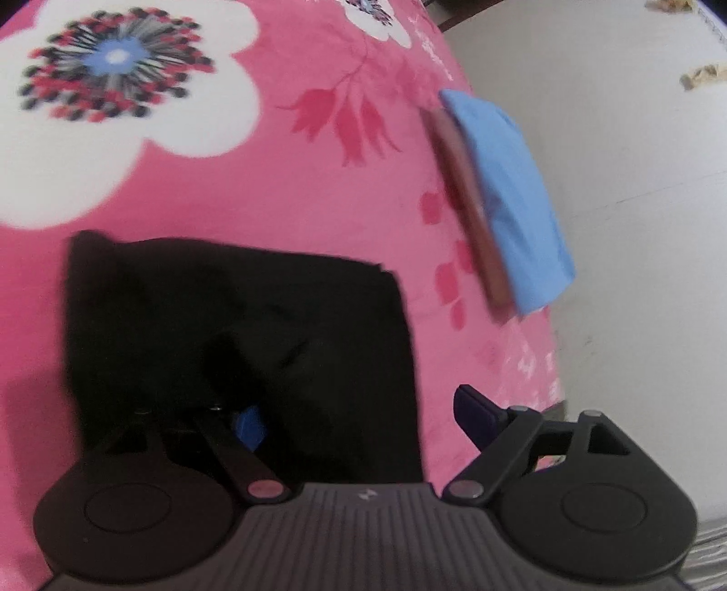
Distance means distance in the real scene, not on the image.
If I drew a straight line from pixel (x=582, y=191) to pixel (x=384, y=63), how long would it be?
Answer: roughly 108.2 centimeters
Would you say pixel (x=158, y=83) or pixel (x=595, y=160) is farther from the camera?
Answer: Looks like pixel (x=595, y=160).
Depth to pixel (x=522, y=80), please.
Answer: Roughly 113.8 centimeters.
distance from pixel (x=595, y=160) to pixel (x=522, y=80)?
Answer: My estimate is 50.7 centimeters.
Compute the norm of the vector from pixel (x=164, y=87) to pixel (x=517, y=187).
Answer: That's roughly 39.4 centimeters.
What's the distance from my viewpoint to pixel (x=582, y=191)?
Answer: Depth: 105.6 centimeters.
